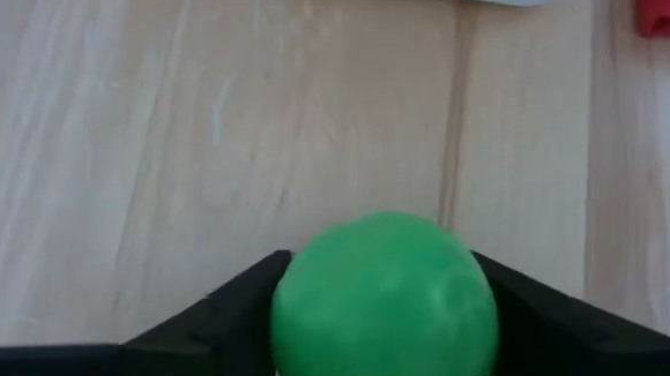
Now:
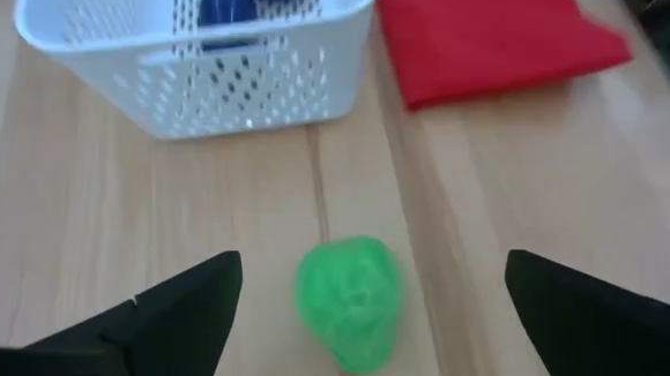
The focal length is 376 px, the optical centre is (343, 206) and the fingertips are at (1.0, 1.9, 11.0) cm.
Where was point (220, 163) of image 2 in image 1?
[301, 28]
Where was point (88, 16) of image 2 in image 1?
out of view
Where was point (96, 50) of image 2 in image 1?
out of view
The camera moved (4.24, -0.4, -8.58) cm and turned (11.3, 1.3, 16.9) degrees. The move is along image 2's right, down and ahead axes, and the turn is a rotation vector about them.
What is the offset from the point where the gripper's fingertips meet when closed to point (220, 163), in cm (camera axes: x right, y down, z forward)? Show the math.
In image 1: (301, 28)
Lens distortion: small
Corrected for the turn = (301, 28) rotated by (-11.3, -1.3, -16.9) degrees = (259, 130)
Disparity in x = 259 − 220 = 39 px
Pixels from centre = 259 − 343 = -84 px
Depth = (focal length × move right − pixels from centre × move ahead) ÷ disparity = (376 × 4.24 − (-84) × (-8.58)) ÷ 39 = (1594.24 − 720.72) ÷ 39 = 873.52 ÷ 39 = 22.4 cm
Right of the camera = (x − centre x) × depth ÷ focal length = (220 − 343) × 22.4 ÷ 376 = -7.3 cm
Down from the camera = (y − centre y) × depth ÷ focal length = (163 − 206) × 22.4 ÷ 376 = -2.6 cm
Offset = (right, down, depth) − fingertips = (-7.3, -2.6, 22.4) − (1.0, 1.9, 11.0) = (-8.3, -4.5, 11.4) cm
Between the fingers? no
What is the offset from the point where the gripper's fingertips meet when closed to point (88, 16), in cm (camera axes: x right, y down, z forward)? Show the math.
In image 1: out of view, so can't triangulate
Depth ≈ 19.4 cm
Right of the camera ≈ -13.4 cm
Down from the camera ≈ -9.9 cm
Offset = (right, down, depth) − fingertips = (-13.4, -9.9, 19.4) − (1.0, 1.9, 11.0) = (-14.4, -11.8, 8.4) cm
Between the fingers? no
